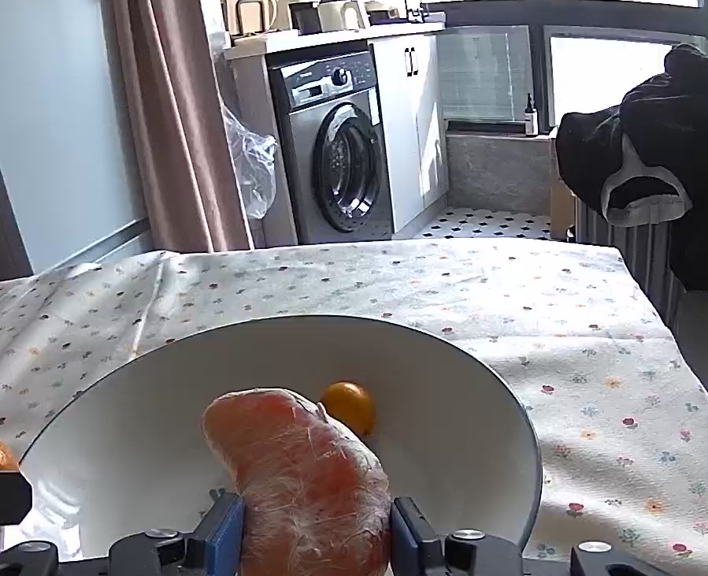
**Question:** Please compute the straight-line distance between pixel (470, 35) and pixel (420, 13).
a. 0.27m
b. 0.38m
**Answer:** a

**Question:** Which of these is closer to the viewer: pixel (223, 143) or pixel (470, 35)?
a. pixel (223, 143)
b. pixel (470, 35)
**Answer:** a

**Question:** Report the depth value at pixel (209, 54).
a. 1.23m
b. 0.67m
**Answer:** a

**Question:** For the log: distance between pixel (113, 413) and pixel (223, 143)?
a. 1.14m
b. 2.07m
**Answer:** a

